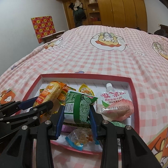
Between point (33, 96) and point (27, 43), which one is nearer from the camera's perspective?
point (33, 96)

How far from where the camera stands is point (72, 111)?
0.101m

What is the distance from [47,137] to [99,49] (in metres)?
0.476

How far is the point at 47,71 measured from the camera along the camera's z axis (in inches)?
12.32

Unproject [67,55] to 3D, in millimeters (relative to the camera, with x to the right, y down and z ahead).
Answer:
(-86, -150, 397)

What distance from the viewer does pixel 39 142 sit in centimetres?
4.2

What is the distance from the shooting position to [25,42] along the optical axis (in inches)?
49.32

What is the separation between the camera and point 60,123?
0.080 metres

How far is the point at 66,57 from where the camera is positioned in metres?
0.388

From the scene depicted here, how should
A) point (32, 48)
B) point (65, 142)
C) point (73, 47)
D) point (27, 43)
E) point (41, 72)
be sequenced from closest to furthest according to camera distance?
point (65, 142) → point (41, 72) → point (73, 47) → point (27, 43) → point (32, 48)

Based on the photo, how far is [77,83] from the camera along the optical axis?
0.756 ft

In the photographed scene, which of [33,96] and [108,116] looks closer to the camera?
[108,116]

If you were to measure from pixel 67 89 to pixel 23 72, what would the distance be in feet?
1.037

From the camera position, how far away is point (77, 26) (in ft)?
8.739

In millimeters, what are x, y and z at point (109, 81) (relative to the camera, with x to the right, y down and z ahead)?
(68, -8, 204)

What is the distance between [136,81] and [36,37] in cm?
222.3

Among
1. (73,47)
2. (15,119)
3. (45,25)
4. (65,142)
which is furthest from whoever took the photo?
(45,25)

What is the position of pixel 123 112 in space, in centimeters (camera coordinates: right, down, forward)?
(7.1, 4.9, 12.2)

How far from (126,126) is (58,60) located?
381mm

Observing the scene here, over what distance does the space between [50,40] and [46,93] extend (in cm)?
220.6

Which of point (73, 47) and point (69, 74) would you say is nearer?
point (69, 74)

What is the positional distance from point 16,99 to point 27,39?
73.46 inches

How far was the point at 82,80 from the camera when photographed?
22.4 centimetres
